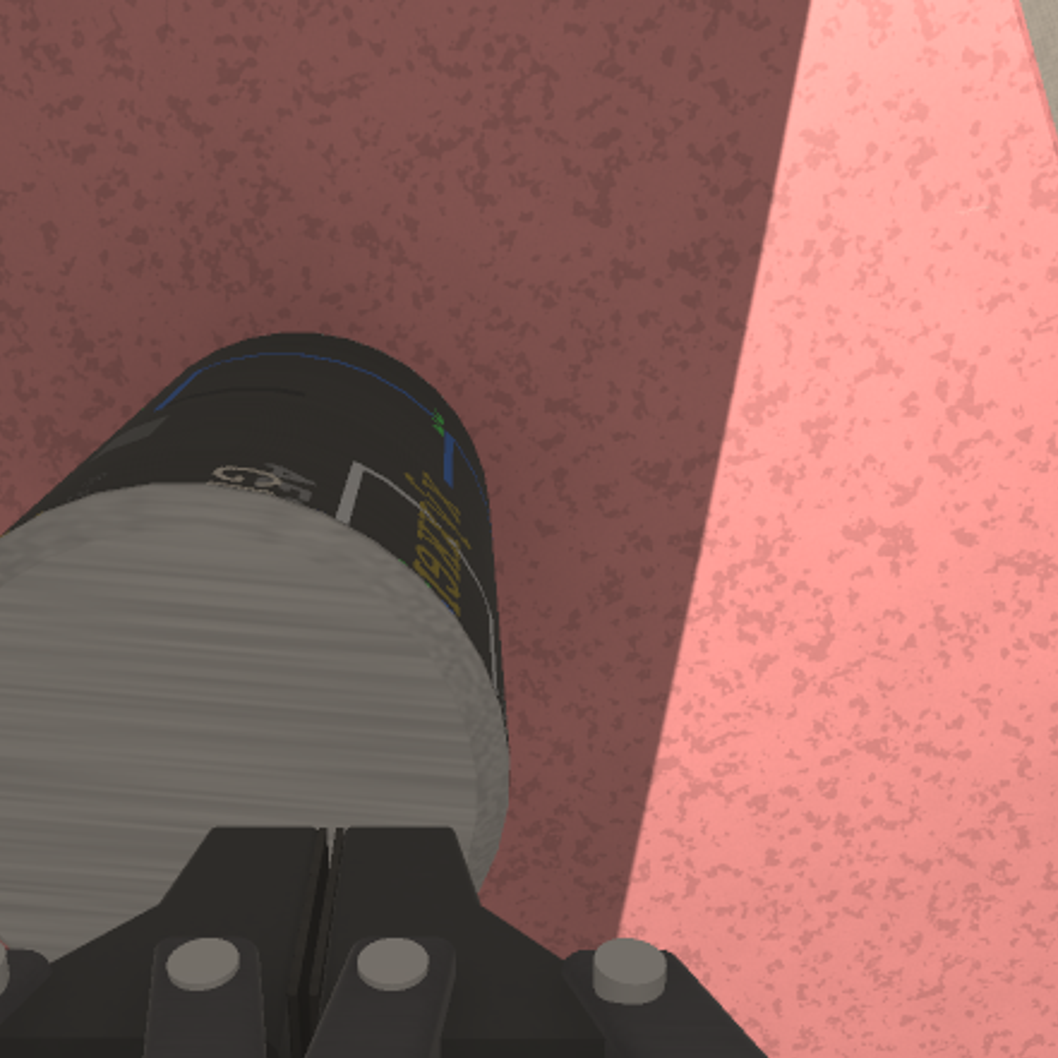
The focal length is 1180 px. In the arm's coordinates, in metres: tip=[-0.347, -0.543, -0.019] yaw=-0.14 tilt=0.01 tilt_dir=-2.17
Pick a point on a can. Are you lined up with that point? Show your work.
Can: at (217, 644)
Going straight down, the gripper lands at: (368, 718)
Gap right in the image ≈ -0.017 m
Gap up in the image ≈ 0.010 m
Image right, in the arm's axes = (cos(yaw), sin(yaw)) = (cos(-0.14), sin(-0.14)) = (0.990, -0.140)
Image up, in the arm's axes = (-sin(yaw), cos(yaw)) = (0.140, 0.990)
Move = gap right × image right + gap up × image up = -0.017 × (0.990, -0.140) + 0.010 × (0.140, 0.990) = (-0.015, 0.012) m
New position = tip + move = (-0.347, -0.543) + (-0.015, 0.012) = (-0.362, -0.531) m
Length of the move = √((-0.015)² + 0.012²) = 0.019 m
Lined up (within 0.02 m)? 0.019 < 0.02, so yes
